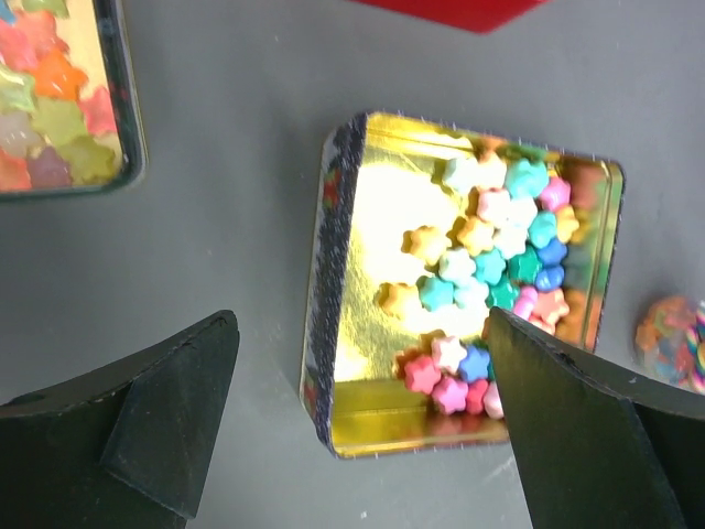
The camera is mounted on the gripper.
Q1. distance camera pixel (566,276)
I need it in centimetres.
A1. 28.8

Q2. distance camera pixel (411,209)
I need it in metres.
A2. 0.261

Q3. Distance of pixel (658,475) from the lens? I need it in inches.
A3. 2.5

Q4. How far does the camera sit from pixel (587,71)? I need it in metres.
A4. 0.296

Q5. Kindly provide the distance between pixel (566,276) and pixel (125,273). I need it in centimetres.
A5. 26.8

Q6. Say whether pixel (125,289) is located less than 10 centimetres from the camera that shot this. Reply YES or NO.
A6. NO

